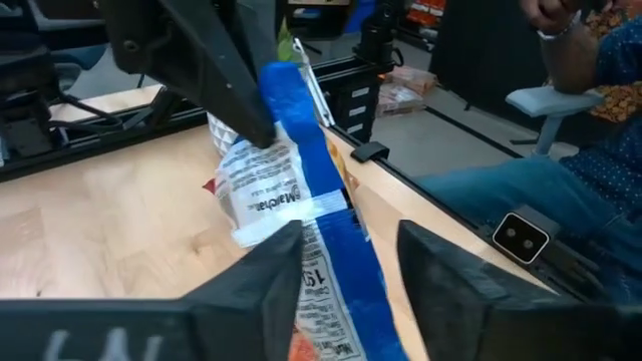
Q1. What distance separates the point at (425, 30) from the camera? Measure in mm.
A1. 3444 mm, roughly.

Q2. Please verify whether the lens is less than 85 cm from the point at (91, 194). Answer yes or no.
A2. Yes

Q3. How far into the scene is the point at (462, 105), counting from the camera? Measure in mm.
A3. Estimated at 2581 mm.

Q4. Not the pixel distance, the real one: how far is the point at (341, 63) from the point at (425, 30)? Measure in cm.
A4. Approximately 324.3 cm.

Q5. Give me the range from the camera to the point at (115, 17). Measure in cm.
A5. Approximately 11.4 cm.

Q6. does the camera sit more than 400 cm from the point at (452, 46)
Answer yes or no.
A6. No

